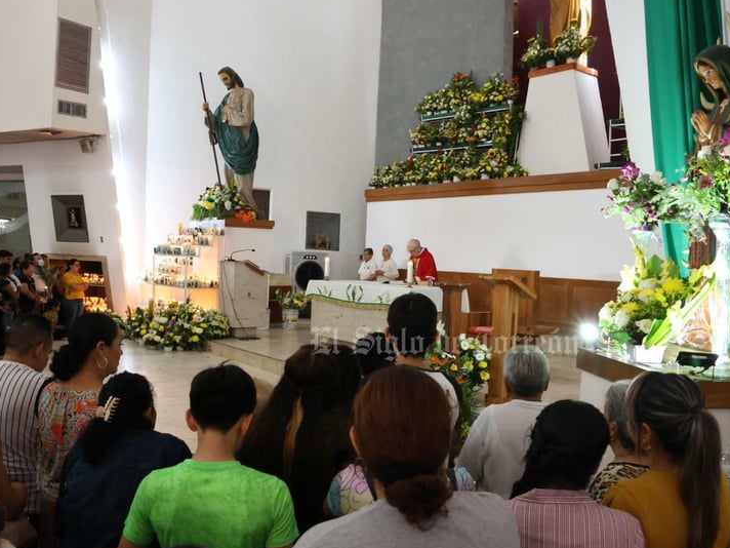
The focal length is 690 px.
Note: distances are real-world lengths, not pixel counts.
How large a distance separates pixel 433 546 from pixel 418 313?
1513mm

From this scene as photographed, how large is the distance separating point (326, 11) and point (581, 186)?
650 cm

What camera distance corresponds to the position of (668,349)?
4014mm

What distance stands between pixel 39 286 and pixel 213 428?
8.40 metres

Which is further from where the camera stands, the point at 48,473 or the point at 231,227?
the point at 231,227

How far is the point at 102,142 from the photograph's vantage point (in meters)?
11.6

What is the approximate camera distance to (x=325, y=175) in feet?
44.5

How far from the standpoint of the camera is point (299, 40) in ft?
42.9

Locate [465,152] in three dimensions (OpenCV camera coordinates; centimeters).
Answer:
(176, -211, 1192)

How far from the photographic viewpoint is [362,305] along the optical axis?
8.26 metres

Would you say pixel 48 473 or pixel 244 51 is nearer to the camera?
pixel 48 473

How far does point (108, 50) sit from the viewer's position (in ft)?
37.3

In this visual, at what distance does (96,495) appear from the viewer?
1.96 m

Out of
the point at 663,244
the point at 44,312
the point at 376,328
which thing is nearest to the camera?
the point at 663,244

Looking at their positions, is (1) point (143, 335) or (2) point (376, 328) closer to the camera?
(2) point (376, 328)

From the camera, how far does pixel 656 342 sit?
163 inches

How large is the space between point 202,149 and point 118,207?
1.76 metres

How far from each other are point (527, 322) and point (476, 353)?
292 centimetres

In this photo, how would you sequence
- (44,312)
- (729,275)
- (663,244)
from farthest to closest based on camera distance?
(44,312) → (663,244) → (729,275)

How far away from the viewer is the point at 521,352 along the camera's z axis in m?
2.65

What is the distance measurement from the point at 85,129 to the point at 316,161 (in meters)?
4.24

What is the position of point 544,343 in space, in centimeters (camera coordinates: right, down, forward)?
(258, 99, 980)

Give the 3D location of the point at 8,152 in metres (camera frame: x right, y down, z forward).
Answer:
(-6.48, -2.21, 12.64)
